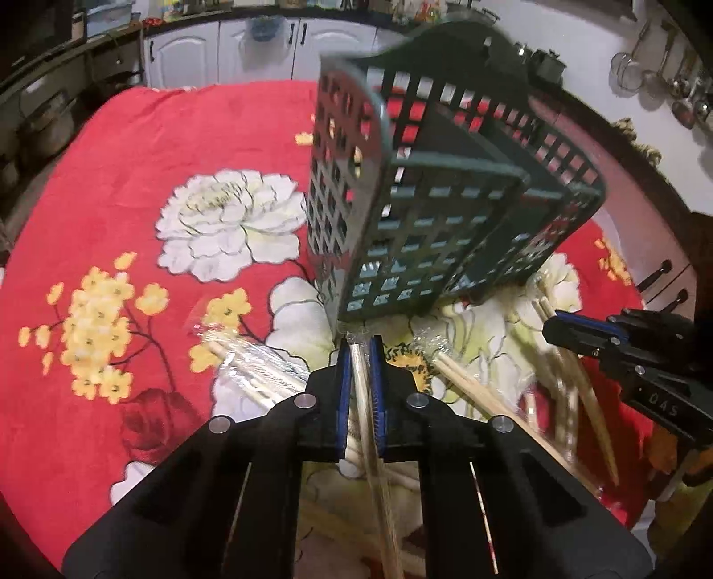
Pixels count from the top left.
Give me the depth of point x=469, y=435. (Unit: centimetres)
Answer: Approximately 6.7 centimetres.
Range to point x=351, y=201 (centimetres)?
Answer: About 8.8 centimetres from the camera.
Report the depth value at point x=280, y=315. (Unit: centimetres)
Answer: Approximately 14.3 centimetres.
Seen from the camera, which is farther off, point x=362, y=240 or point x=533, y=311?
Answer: Point x=533, y=311, by depth.
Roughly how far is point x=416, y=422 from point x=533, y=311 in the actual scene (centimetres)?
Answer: The distance is about 16.4 centimetres.
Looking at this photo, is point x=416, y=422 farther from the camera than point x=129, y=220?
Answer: no
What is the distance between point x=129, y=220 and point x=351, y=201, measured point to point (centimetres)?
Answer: I'd say 18.4 centimetres.
